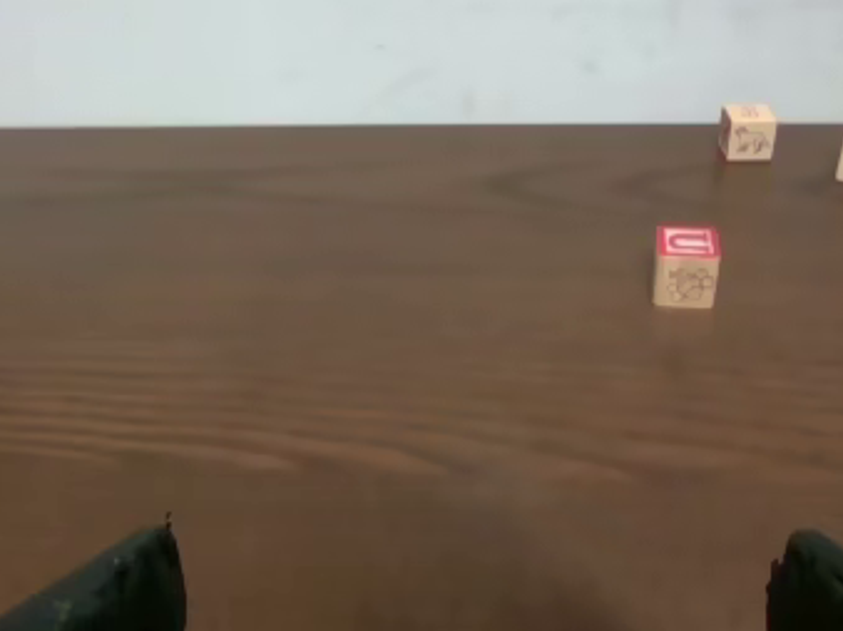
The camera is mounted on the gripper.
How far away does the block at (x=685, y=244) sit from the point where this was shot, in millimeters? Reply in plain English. The block at (x=685, y=244) sits about 396 mm away.
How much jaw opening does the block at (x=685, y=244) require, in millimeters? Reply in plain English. The block at (x=685, y=244): about 30 mm.
